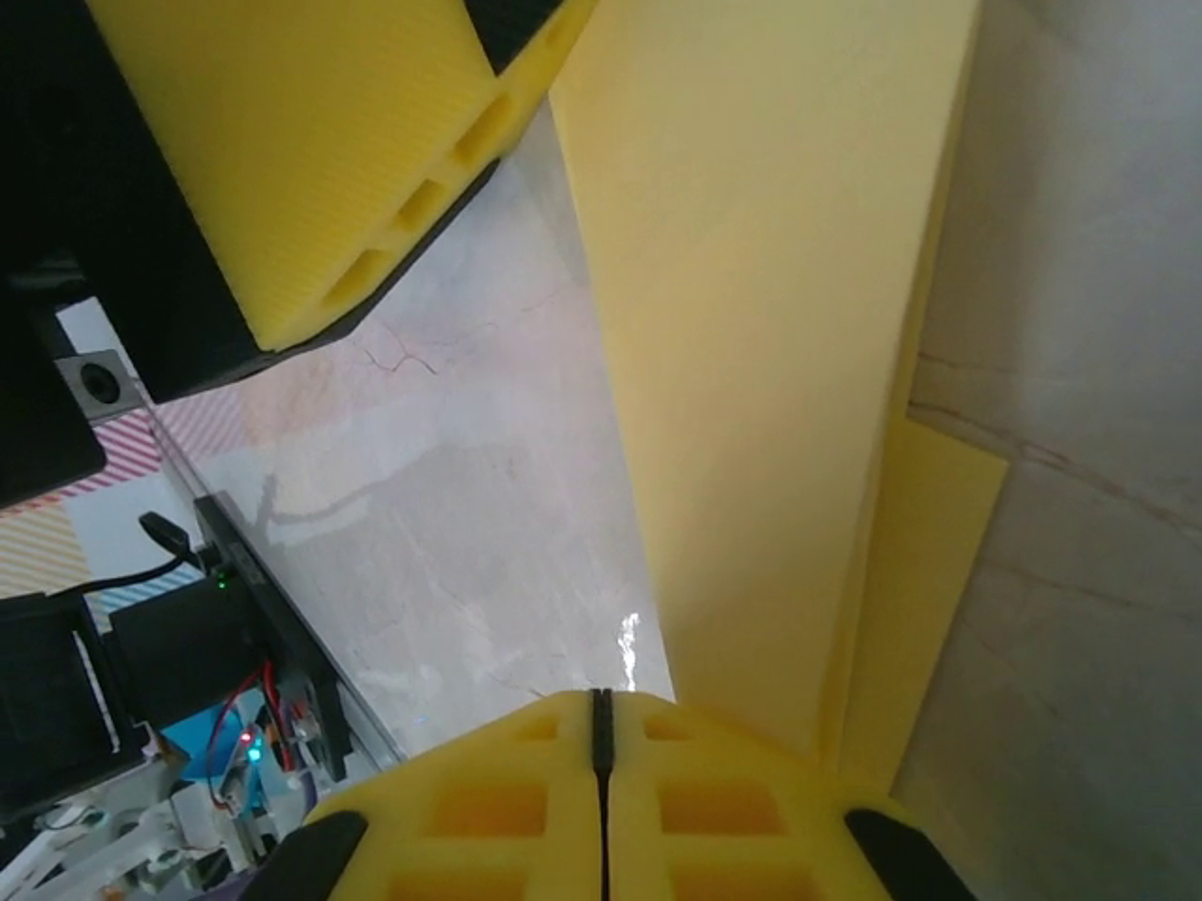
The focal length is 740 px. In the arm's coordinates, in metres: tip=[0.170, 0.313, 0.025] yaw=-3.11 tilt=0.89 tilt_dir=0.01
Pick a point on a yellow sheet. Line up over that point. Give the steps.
Yellow sheet: pixel (754, 145)
Going straight down, the gripper lands at: (681, 682)
Offset right in the image ≈ 0.004 m
Offset up in the image ≈ 0.068 m
Image right, in the arm's axes = (cos(yaw), sin(yaw)) = (cos(-3.11), sin(-3.11)) = (-1.000, -0.032)
Image up, in the arm's axes = (-sin(yaw), cos(yaw)) = (0.032, -1.000)
Move = offset right × image right + offset up × image up = 0.004 × (-1.000, -0.032) + 0.068 × (0.032, -1.000) = (-0.002, -0.068) m
Target = tip + move = (0.170, 0.313) + (-0.002, -0.068) = (0.168, 0.245) m
Distance to move = √((-0.002)² + (-0.068)²) = 0.068 m
Lined up already (within 0.02 m)? 0.068 ≥ 0.02, so no
